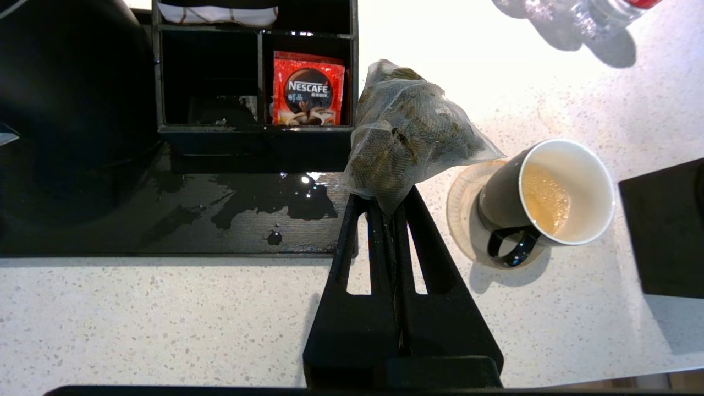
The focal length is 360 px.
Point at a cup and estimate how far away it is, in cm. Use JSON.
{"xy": [546, 207], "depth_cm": 34.0}
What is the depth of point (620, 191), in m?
0.411
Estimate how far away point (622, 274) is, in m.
0.397
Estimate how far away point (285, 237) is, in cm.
34.4
